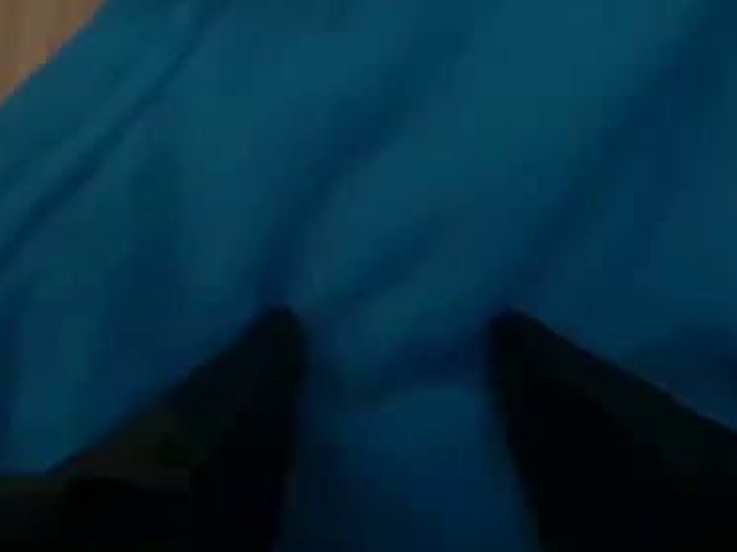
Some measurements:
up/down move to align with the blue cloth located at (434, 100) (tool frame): up 4 cm
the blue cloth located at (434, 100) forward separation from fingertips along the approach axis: 1 cm
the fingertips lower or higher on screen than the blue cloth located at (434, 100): lower
